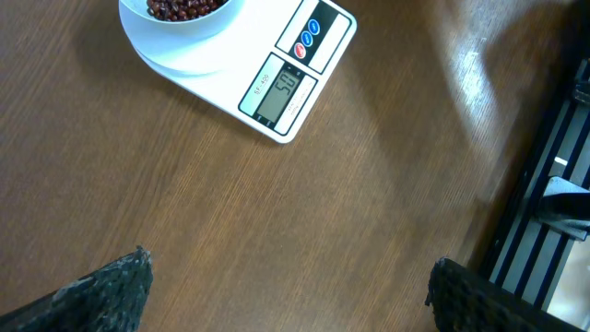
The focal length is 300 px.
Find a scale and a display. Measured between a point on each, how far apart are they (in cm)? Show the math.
Scale: pixel (256, 69), depth ≈ 29.6 cm
Display: pixel (281, 91), depth ≈ 29.8 cm
Difference in the image plane ≈ 3.3 cm
Depth difference = 29.8 - 29.6 = 0.2 cm
Total distance = √(difference in the image plane² + depth difference²) = √(3.3² + 0.2²) = 3.3 cm
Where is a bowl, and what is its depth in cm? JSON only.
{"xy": [209, 24], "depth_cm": 25.2}
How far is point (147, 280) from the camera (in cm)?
9.4
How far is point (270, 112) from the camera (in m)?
0.296
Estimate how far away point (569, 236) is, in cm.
28.7
